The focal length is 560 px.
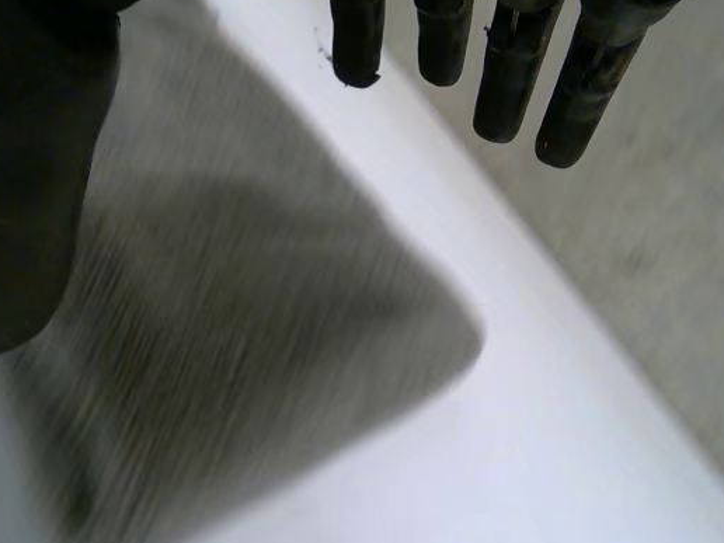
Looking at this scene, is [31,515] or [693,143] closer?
[31,515]

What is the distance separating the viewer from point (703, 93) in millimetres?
580

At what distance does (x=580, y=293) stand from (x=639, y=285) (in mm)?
62

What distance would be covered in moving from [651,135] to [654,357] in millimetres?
243

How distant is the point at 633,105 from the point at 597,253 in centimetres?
16.4

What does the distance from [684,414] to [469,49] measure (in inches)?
19.35

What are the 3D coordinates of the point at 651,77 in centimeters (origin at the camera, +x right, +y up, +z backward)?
(30.7, 20.6, -60.1)

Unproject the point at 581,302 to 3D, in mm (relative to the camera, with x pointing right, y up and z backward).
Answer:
(247, -35, -634)

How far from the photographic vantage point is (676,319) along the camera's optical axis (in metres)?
0.614

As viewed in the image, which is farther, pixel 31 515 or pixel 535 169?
pixel 535 169

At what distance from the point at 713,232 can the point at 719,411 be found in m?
0.192

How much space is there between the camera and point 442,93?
0.711m

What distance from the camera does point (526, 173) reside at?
678mm

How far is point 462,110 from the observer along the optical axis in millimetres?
708

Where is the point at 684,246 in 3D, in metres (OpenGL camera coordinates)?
(0.342, 0.027, -0.603)

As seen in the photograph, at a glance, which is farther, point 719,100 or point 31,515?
point 719,100

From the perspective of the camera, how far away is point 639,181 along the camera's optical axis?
618mm

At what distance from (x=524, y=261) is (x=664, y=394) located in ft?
0.724

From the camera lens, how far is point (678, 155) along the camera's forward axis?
596 mm

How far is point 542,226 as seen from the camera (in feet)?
2.206

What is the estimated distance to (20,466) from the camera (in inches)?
9.46
